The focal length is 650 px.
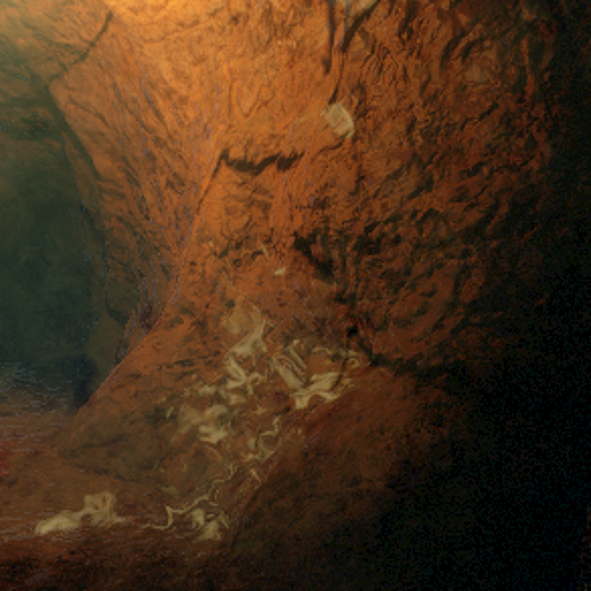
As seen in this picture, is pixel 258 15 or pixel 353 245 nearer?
pixel 353 245

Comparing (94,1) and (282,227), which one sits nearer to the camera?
(282,227)

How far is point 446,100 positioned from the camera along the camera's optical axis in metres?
3.20

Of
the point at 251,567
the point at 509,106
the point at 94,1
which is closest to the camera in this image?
the point at 251,567

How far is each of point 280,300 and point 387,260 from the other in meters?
1.24

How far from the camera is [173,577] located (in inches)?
102

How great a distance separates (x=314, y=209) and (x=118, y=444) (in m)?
2.42

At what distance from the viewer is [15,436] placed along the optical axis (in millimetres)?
5452

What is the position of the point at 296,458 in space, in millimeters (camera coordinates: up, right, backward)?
(-808, 0, -3141)

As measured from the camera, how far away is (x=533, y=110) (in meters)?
2.91

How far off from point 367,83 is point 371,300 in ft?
4.01

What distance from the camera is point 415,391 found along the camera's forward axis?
2818 mm

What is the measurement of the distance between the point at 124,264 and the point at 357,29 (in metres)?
5.07

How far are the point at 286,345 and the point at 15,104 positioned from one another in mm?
6022

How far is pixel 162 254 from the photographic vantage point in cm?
702

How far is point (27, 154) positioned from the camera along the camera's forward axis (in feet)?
29.2

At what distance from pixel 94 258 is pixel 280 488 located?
6517mm

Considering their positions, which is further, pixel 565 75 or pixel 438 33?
pixel 438 33

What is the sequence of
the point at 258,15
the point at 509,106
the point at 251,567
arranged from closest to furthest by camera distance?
the point at 251,567
the point at 509,106
the point at 258,15

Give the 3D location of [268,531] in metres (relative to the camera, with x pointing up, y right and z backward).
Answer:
(-1.08, -0.13, -2.87)

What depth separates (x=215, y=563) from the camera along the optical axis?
2.80 metres

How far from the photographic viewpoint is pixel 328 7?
431 cm

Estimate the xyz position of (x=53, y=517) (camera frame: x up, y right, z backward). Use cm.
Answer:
(-136, -149, -381)
